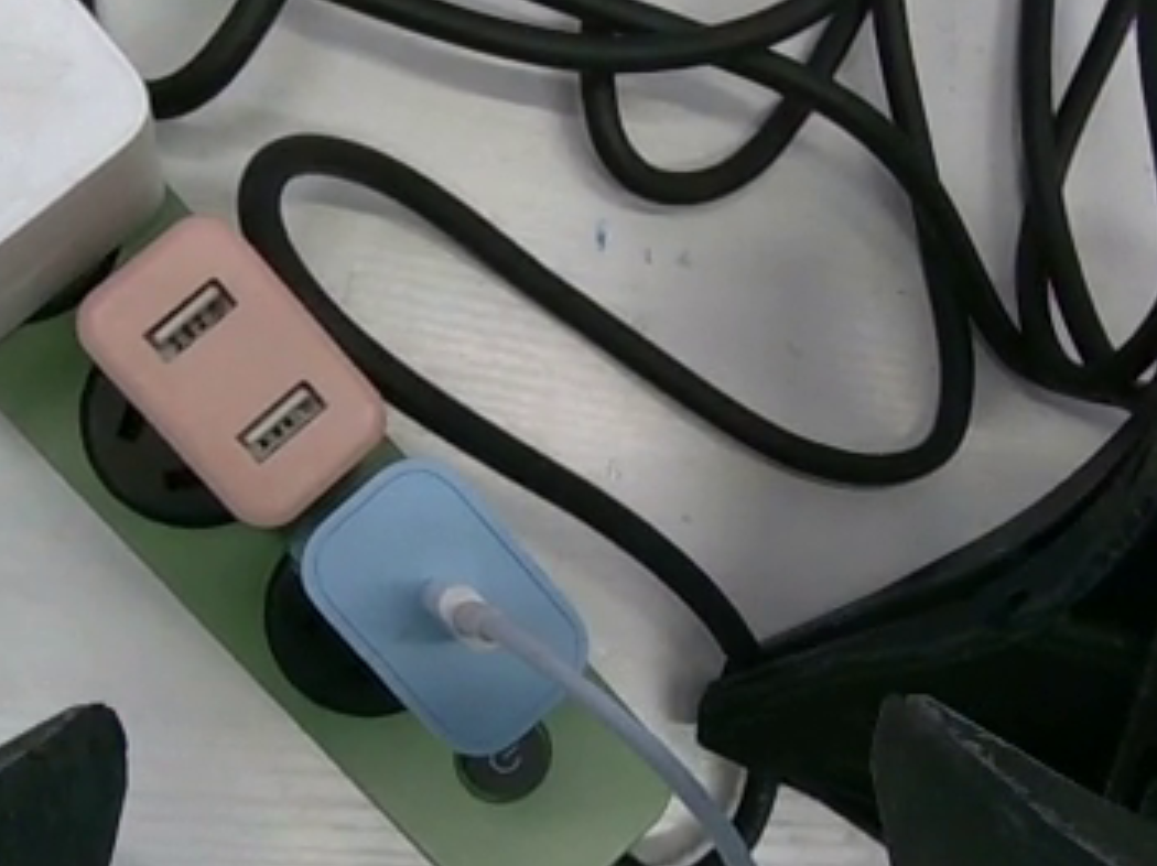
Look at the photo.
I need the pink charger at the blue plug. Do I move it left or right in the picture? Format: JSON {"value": "right"}
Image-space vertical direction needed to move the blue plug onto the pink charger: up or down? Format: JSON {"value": "up"}
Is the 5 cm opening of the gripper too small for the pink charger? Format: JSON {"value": false}
